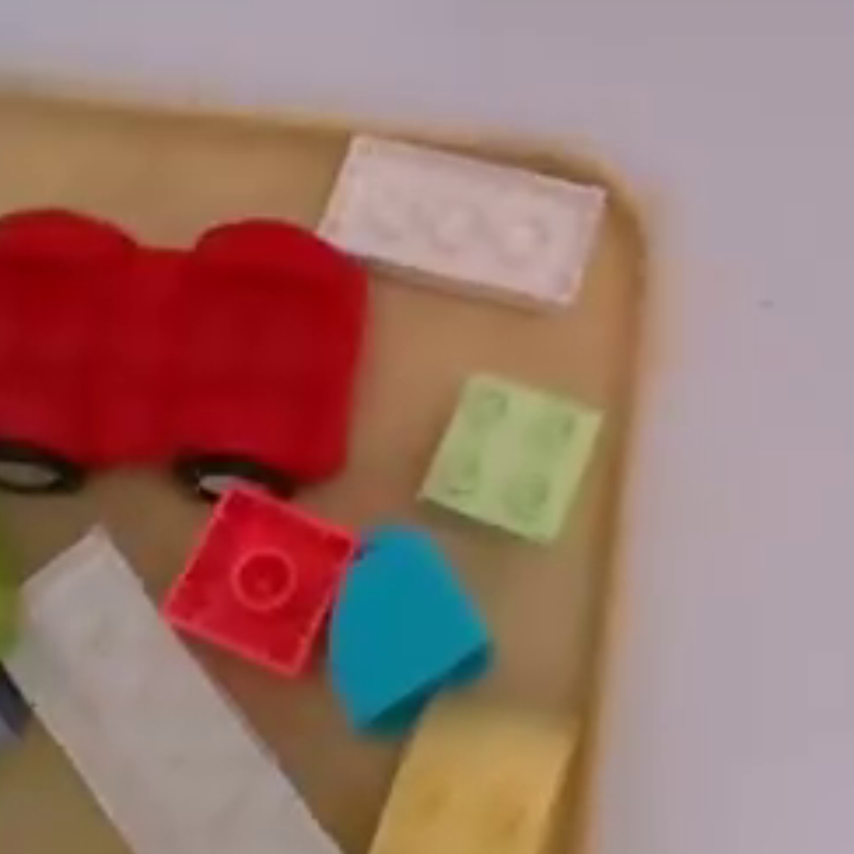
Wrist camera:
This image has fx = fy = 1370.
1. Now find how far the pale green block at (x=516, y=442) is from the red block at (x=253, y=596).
About 2.5 in apart.
